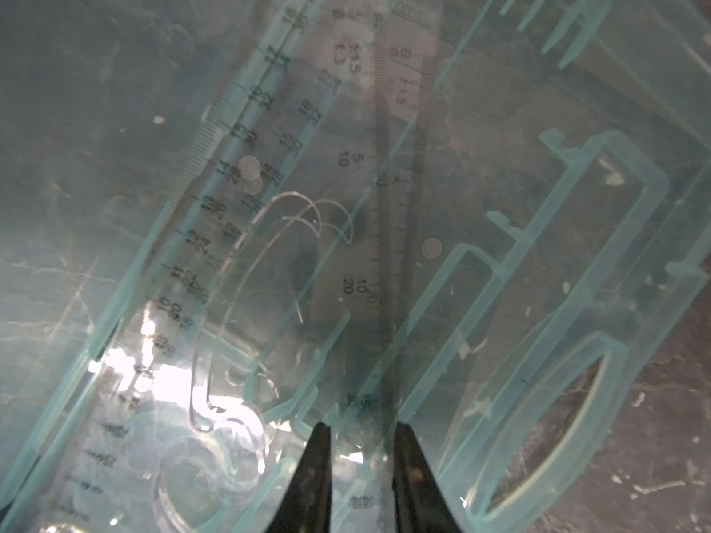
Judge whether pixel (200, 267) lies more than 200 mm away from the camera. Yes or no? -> no
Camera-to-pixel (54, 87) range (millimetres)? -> ~93 mm
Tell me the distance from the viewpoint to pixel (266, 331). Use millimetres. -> ~103 mm
